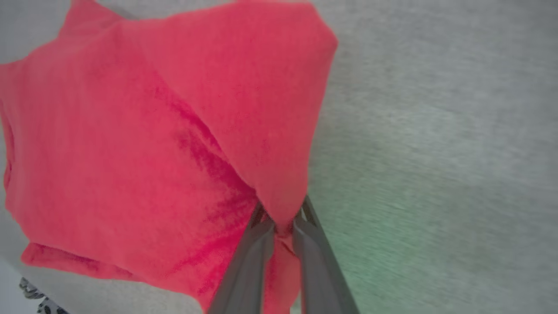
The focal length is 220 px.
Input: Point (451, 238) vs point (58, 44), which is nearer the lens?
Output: point (451, 238)
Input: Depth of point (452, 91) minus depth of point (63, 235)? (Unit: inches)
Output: -1.2
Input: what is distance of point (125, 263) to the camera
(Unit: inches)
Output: 5.5
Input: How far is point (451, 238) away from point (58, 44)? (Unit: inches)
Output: 11.3
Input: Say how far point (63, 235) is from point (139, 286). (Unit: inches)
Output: 2.5
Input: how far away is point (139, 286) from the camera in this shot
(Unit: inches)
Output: 6.2
